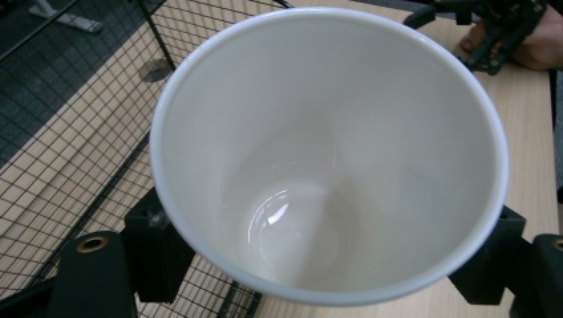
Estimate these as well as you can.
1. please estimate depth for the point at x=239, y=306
0.26 m
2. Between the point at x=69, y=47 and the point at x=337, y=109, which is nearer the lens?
the point at x=337, y=109
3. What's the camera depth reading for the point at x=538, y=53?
0.35 m
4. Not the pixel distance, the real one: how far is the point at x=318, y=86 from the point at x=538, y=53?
0.42 m
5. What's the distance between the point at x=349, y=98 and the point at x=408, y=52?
0.02 m
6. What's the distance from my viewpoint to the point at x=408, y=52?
0.06 m
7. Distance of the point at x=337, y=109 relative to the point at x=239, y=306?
0.23 m
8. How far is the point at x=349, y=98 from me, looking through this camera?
0.08 m
